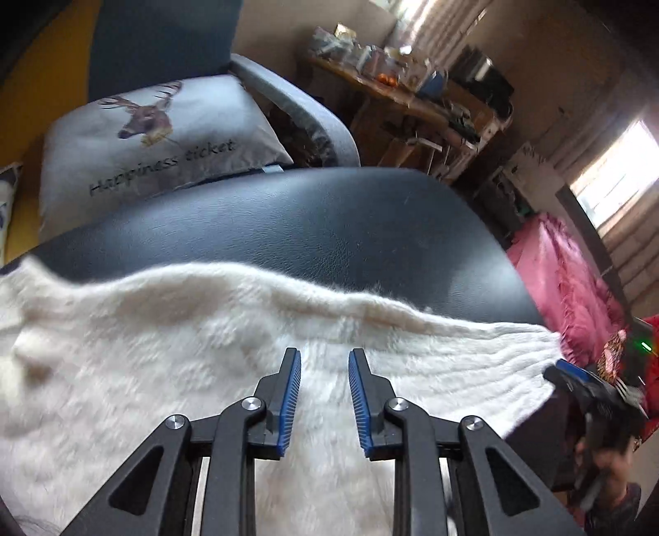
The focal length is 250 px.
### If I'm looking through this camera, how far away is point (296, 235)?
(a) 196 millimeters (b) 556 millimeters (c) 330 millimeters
a

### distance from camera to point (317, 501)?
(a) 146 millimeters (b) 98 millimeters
b

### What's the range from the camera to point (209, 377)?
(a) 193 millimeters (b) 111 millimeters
b

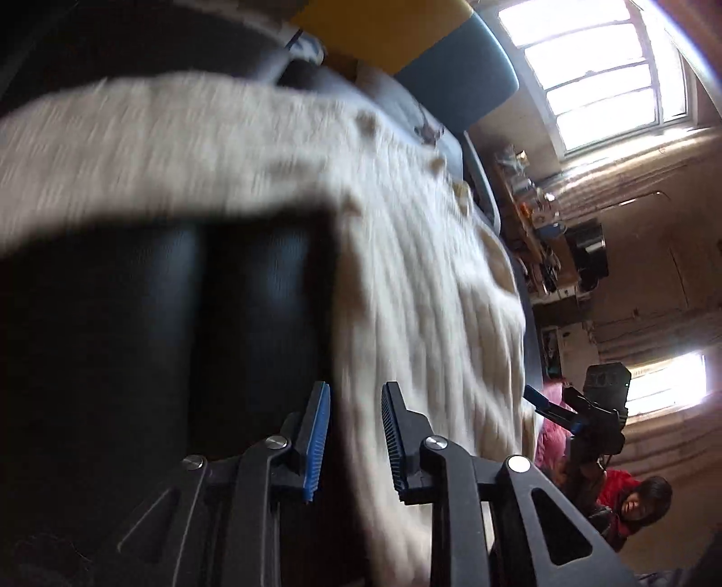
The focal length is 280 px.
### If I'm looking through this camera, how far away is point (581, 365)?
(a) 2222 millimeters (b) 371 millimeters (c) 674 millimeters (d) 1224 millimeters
a

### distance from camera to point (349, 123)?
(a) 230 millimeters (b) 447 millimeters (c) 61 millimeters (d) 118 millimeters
a

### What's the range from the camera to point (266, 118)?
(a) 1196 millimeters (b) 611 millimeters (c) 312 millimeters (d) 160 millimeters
d

